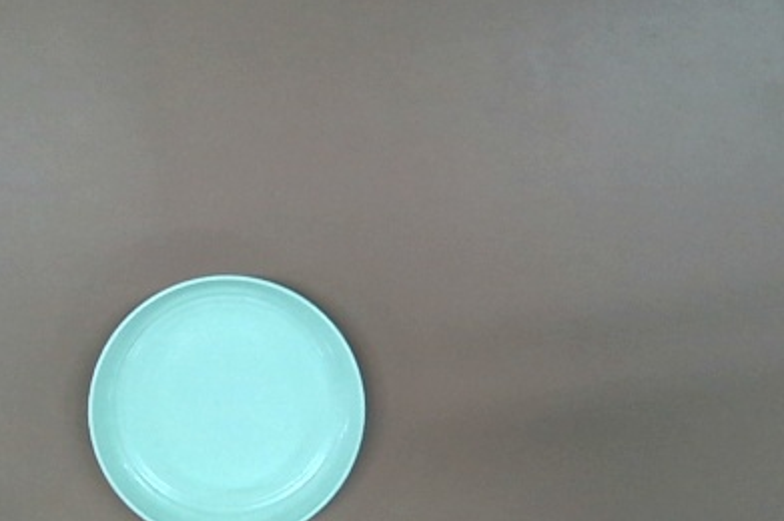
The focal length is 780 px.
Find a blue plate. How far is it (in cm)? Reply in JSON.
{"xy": [227, 385], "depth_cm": 57.6}
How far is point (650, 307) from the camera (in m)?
0.58
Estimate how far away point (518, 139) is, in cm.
57.0
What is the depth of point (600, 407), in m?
0.59
